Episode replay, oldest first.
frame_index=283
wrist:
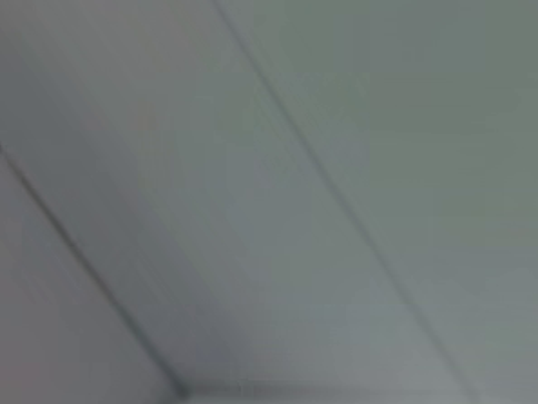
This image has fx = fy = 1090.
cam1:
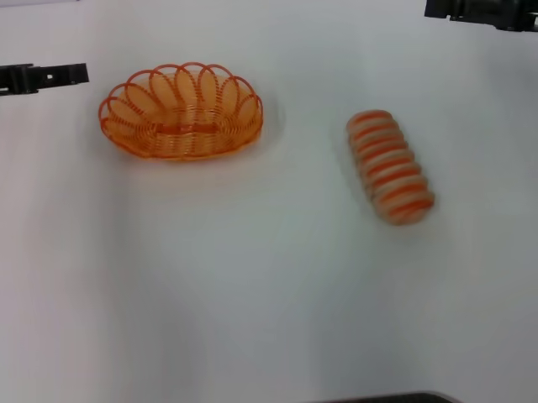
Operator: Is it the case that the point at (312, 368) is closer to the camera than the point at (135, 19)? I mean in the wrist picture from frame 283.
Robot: no
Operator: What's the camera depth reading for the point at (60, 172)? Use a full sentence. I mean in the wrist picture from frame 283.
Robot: The distance from the camera to the point at (60, 172) is 90.5 centimetres.
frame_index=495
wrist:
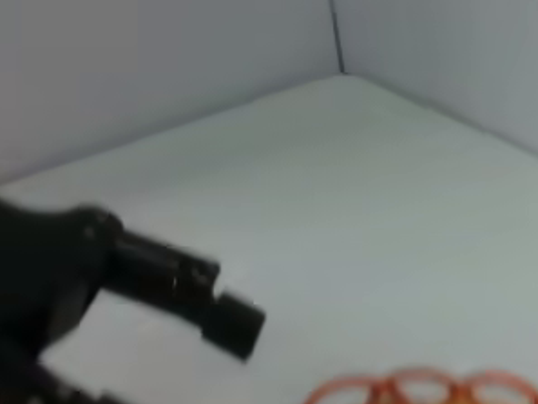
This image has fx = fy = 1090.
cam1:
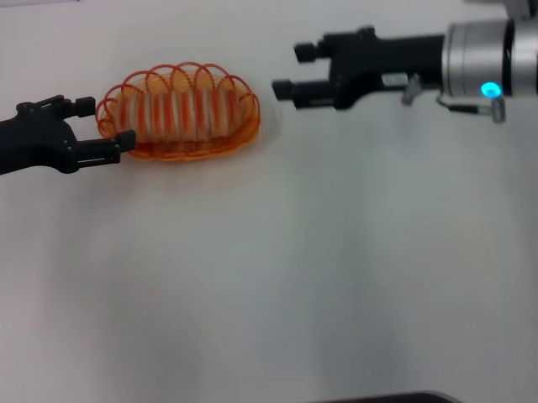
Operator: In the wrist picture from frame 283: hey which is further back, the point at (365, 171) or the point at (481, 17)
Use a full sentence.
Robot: From the camera's viewpoint, the farther of the point at (365, 171) and the point at (481, 17) is the point at (365, 171).
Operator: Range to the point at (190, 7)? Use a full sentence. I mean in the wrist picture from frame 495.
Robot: The distance between the lens and the point at (190, 7) is 81.2 centimetres.
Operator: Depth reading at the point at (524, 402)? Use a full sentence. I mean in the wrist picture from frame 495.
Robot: The depth of the point at (524, 402) is 45.4 centimetres.
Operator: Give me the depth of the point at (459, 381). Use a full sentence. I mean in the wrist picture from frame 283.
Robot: The photo places the point at (459, 381) at a depth of 67.9 centimetres.
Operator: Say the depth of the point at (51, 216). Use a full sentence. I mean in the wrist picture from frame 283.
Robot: The distance between the camera and the point at (51, 216) comes out to 96.8 centimetres.
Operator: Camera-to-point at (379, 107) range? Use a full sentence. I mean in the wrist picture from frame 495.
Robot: Looking through the camera, the point at (379, 107) is about 79.0 centimetres away.
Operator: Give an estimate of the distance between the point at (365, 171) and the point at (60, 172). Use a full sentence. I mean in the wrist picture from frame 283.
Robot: The distance separating the point at (365, 171) and the point at (60, 172) is roughly 36.7 centimetres.
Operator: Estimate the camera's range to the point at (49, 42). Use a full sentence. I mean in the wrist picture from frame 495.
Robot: The point at (49, 42) appears at a camera distance of 77.7 centimetres.
